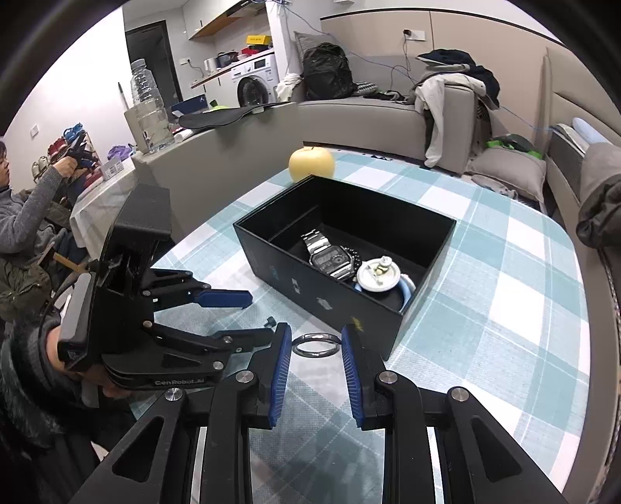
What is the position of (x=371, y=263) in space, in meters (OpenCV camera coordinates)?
(0.054, -0.005, 0.238)

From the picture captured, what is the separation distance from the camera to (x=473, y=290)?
0.703ft

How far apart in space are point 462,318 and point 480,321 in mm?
21

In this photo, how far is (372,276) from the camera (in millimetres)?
227

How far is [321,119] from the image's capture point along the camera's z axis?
4.459 ft

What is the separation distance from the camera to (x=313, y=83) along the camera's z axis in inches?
49.27

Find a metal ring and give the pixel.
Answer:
[316,344]

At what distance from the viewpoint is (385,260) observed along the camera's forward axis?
221 millimetres

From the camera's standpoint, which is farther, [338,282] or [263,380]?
[338,282]

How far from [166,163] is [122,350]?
351mm

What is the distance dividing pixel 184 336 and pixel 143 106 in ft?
1.53

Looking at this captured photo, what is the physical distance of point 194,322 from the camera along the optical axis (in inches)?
9.05

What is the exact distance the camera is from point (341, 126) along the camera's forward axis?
4.316ft

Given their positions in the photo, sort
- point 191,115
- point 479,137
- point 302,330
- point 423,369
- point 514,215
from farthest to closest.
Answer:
1. point 479,137
2. point 191,115
3. point 514,215
4. point 302,330
5. point 423,369

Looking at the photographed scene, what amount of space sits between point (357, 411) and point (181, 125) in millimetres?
527

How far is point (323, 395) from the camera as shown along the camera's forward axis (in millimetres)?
168

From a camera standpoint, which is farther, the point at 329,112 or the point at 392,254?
the point at 329,112

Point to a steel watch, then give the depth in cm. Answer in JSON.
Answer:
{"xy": [328, 256], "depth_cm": 23.7}

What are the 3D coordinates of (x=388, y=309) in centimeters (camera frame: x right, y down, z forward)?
(4.1, 2.4, 13.5)
